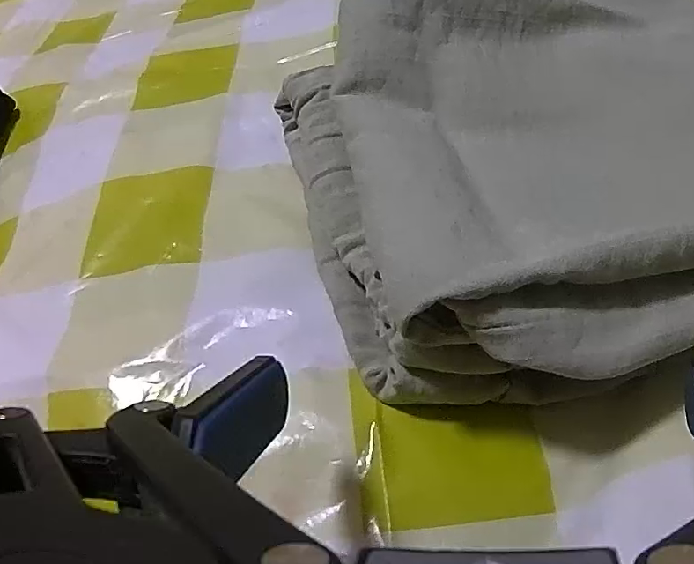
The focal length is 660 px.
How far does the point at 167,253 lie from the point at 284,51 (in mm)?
149

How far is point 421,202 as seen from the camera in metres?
0.193

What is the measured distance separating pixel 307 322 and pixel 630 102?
149mm

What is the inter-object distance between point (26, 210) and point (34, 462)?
0.843ft

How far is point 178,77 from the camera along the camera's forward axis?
35.0cm

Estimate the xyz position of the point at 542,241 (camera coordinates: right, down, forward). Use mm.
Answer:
(52, -11, 173)

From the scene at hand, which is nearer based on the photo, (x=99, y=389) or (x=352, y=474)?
(x=352, y=474)

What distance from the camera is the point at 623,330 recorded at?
160 millimetres

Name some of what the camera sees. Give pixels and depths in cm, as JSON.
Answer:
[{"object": "folded grey-green pants", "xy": [569, 166], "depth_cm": 21.3}, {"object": "green-checked plastic sheet", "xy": [146, 218], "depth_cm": 27.4}]

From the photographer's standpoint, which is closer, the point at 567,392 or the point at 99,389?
the point at 567,392

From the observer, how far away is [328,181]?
0.242 metres

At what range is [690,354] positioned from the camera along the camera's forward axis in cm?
18.1

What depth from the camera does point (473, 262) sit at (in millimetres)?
166

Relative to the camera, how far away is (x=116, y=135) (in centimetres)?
32.2

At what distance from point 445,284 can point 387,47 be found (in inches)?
4.99

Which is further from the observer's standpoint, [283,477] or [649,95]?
[649,95]

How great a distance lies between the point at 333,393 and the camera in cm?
20.4

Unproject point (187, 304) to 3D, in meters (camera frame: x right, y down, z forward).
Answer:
(-0.059, 0.009, 0.240)
